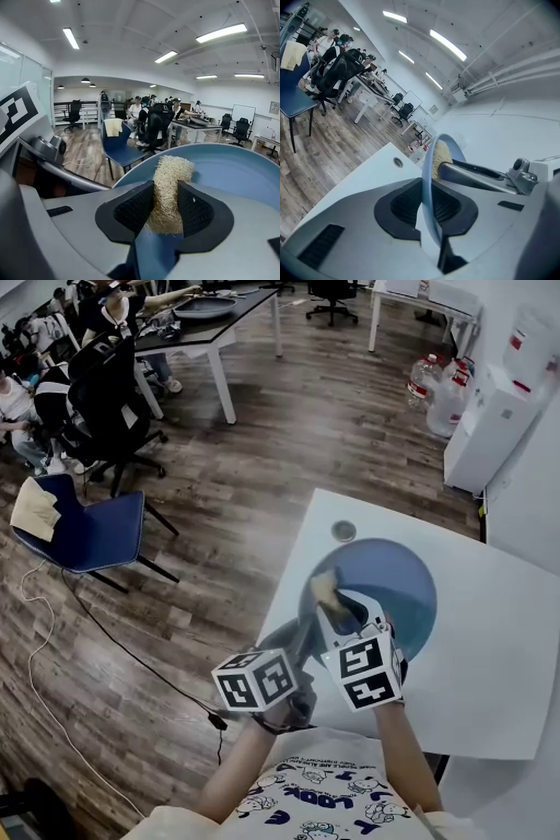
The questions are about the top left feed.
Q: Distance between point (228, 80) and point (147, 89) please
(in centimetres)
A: I get 479.1 centimetres.
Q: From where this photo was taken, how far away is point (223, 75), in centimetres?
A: The depth is 315.5 centimetres.
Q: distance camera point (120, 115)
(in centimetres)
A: Roughly 562.1 centimetres from the viewpoint.
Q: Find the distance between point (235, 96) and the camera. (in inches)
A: Point (235, 96) sits about 124.4 inches away.
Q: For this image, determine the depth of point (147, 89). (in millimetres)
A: It's roughly 5417 millimetres from the lens.
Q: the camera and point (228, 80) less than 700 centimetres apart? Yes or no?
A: Yes
